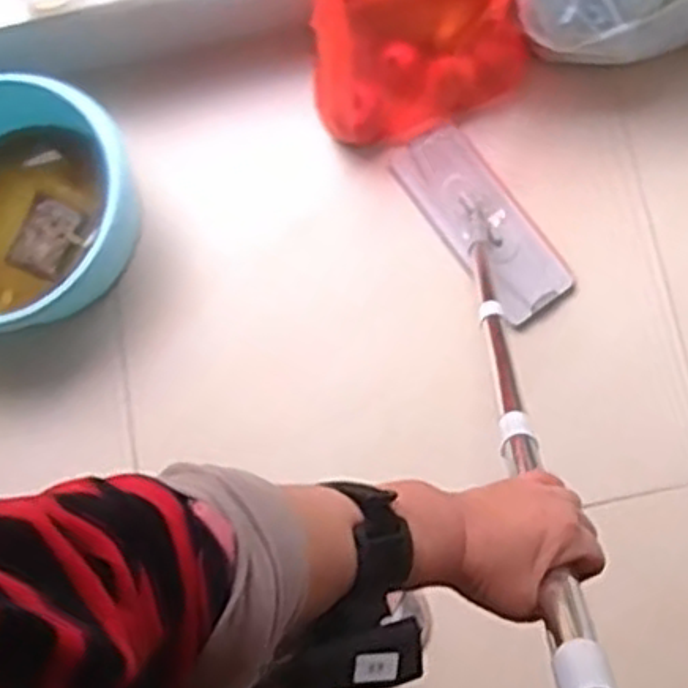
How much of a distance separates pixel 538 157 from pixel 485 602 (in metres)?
1.042

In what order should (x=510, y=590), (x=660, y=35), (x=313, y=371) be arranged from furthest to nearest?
(x=313, y=371) → (x=660, y=35) → (x=510, y=590)

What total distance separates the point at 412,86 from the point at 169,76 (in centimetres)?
42.1

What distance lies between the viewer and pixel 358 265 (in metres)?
1.468

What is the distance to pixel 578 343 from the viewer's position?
4.395 feet

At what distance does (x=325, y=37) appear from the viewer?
1.228m

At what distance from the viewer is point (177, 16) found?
1.498 m

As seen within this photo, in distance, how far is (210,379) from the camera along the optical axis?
150.7 centimetres

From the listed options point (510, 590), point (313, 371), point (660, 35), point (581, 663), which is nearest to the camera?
point (581, 663)

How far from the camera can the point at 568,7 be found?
4.031 feet

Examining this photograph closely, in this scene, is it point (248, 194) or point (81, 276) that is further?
point (248, 194)

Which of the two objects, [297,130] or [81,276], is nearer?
[81,276]

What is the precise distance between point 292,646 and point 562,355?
0.968 meters

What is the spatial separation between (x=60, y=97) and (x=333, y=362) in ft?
1.893

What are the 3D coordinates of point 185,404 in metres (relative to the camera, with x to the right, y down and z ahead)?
(-0.246, 0.092, 1.508)

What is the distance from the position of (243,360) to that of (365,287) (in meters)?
0.226

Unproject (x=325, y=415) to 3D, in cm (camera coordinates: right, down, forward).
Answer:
(-2.5, 10.8, 144.4)

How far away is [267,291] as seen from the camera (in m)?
1.504

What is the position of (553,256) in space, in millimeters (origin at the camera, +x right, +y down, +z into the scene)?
(318, -132, 1361)

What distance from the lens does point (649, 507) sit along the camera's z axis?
4.266 feet

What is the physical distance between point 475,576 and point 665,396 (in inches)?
35.50

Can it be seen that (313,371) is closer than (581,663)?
No

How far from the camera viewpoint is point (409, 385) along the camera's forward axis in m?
1.404
